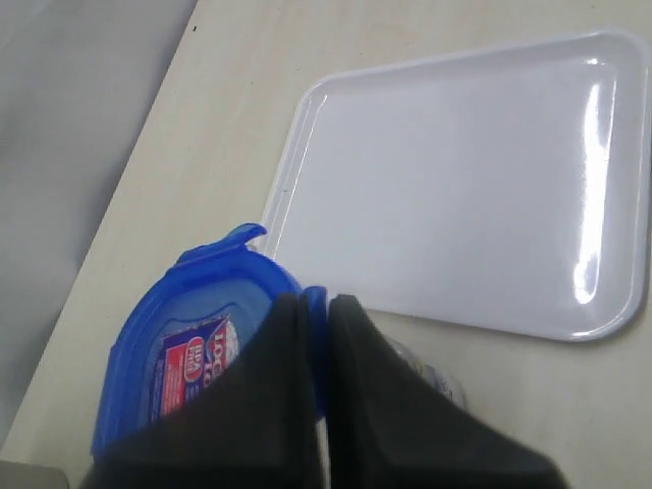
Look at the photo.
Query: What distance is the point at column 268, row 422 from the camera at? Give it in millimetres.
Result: 65 mm
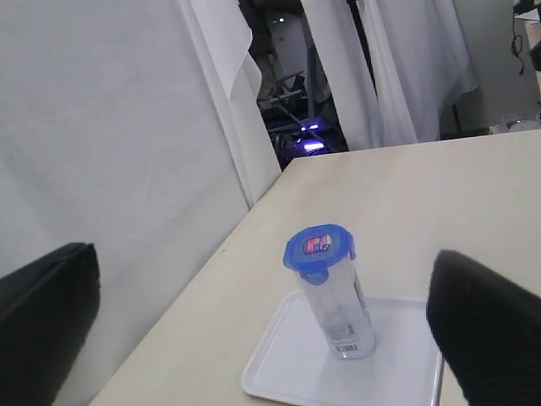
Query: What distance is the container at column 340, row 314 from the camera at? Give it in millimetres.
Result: 523 mm
